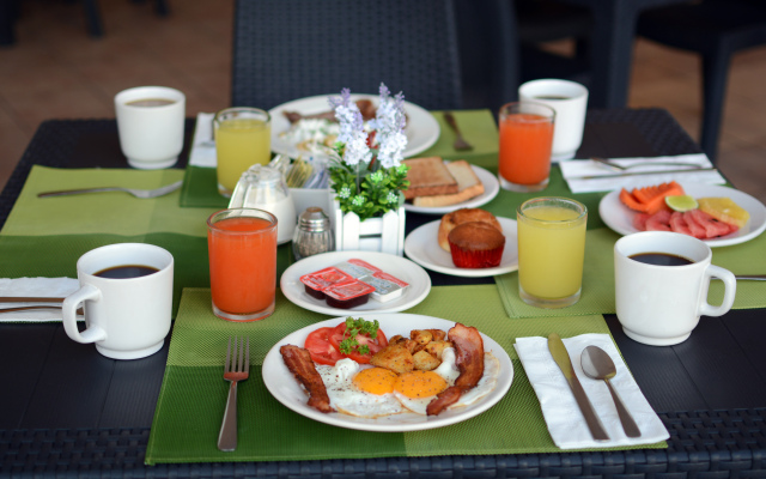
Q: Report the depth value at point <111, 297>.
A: That's 4.2 ft.
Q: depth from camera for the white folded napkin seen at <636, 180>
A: About 5.5 ft.
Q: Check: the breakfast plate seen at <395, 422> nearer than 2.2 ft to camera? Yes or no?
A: No.
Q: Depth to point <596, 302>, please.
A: The depth is 4.6 ft.
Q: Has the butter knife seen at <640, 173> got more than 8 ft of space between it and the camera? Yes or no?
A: No.
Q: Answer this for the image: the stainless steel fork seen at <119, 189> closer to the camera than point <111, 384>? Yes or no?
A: No.
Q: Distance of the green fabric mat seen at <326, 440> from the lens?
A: About 3.9 ft from the camera.
